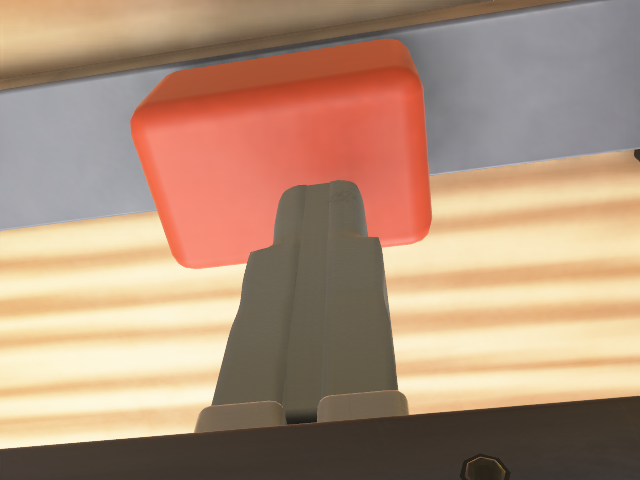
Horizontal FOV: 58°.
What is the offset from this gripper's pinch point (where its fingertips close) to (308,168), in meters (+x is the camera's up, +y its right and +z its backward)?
(0.019, -0.005, -0.024)

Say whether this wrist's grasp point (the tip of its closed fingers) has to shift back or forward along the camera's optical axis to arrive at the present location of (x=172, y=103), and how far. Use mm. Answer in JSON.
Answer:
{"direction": "forward", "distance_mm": 19}

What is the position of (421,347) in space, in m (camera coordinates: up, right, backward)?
(-0.058, 0.055, -0.317)

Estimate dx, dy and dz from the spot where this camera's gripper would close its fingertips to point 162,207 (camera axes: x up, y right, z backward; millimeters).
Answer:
(8, -52, -33)

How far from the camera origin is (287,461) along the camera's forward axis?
63mm

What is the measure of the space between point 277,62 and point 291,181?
0.043 metres

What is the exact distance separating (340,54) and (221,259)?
0.078m

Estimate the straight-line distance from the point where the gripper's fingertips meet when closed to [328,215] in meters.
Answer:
0.023

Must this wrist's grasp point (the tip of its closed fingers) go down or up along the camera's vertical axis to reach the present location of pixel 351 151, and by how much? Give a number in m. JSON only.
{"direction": "up", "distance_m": 0.024}

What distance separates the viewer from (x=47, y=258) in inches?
11.59

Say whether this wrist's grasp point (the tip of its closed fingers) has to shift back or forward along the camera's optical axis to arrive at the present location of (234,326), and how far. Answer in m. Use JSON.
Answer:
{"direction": "back", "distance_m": 0.052}

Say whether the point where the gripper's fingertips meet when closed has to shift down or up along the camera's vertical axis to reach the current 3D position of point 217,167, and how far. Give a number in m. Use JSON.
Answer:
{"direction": "up", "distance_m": 0.019}

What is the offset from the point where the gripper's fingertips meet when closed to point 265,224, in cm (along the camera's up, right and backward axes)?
(0.2, -1.9, -3.4)

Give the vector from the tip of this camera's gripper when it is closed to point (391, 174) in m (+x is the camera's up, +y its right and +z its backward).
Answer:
(0.017, 0.020, -0.024)

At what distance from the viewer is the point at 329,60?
7.24 inches

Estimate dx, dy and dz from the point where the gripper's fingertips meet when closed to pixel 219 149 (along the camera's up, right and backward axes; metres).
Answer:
(0.024, -0.032, -0.021)

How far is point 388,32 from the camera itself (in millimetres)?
209

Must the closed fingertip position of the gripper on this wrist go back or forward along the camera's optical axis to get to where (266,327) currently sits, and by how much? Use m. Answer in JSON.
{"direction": "back", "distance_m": 0.055}

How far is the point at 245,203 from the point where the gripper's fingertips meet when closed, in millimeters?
41

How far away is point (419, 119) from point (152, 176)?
0.083m
